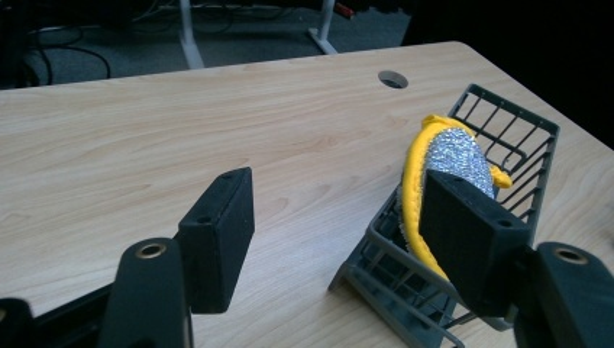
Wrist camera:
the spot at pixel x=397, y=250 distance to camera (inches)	7.0
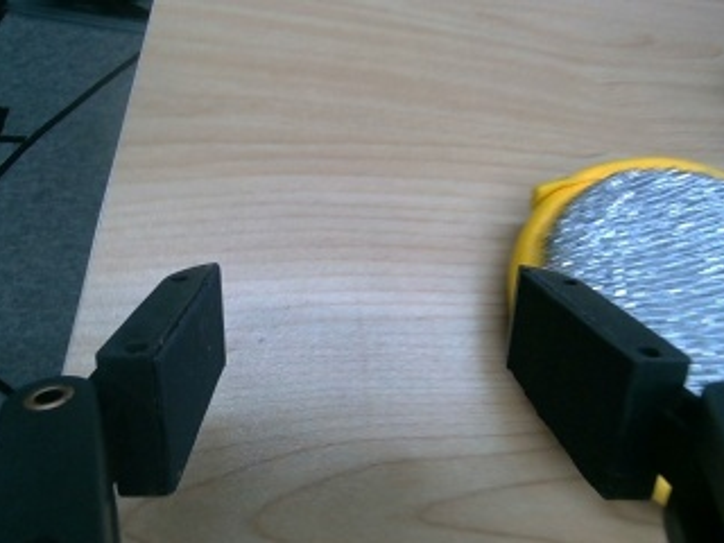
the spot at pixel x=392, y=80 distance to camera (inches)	8.2
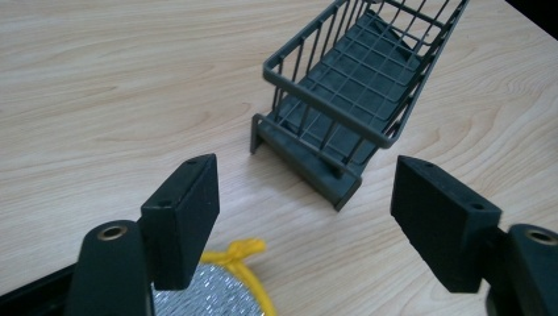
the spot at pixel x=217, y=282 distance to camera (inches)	6.9
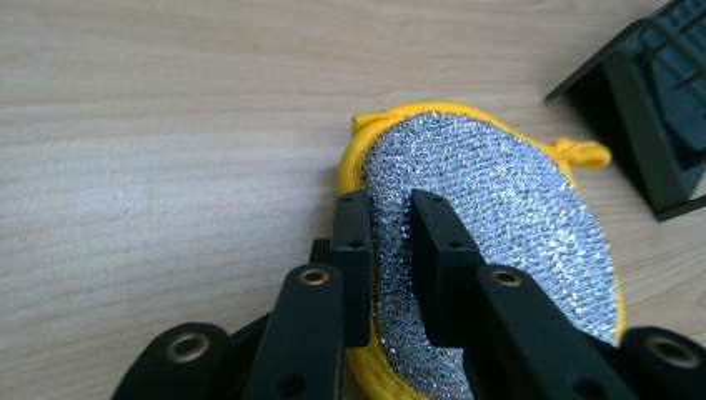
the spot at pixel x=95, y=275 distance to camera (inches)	4.2
